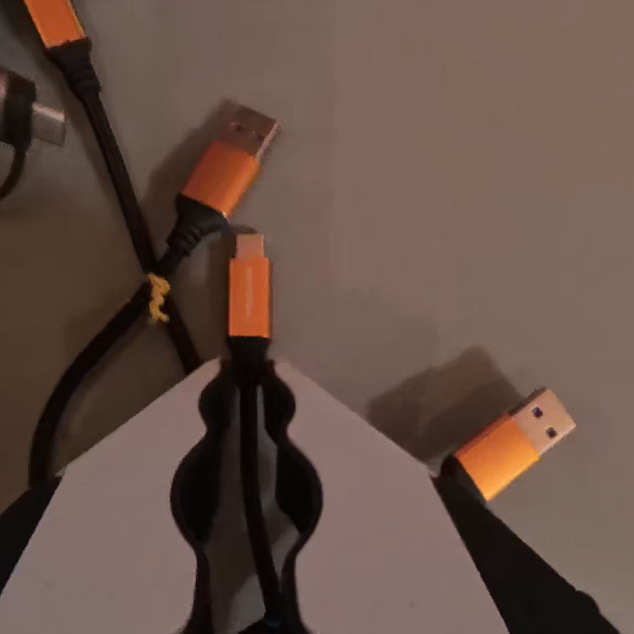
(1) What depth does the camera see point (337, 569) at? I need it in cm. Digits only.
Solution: 7.6
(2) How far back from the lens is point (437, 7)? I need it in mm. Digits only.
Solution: 179
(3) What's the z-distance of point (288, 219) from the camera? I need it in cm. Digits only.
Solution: 16.4
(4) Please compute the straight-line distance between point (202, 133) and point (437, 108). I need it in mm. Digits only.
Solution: 62
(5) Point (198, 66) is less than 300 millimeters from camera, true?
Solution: yes
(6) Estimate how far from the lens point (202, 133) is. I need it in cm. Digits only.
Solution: 16.6
